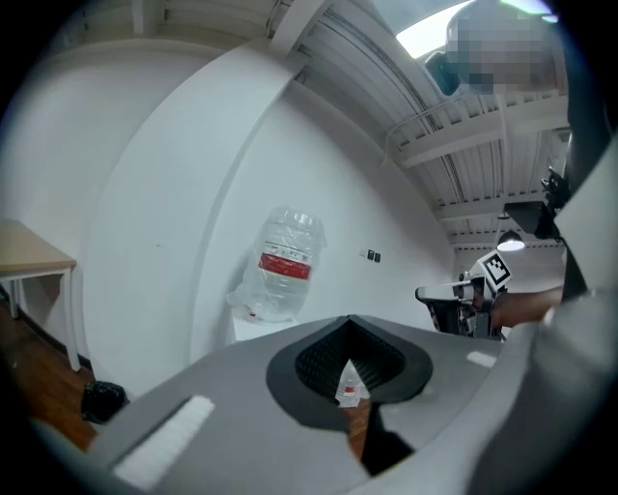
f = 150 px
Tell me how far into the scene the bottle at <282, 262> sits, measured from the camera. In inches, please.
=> ~19.9 in
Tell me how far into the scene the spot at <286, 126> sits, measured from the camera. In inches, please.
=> ~37.3 in
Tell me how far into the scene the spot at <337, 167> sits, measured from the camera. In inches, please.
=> ~46.9 in
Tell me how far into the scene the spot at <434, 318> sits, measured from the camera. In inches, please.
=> ~9.3 in
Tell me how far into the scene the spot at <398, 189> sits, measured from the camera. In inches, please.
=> ~68.2 in
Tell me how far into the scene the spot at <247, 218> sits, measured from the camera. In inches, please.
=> ~32.3 in
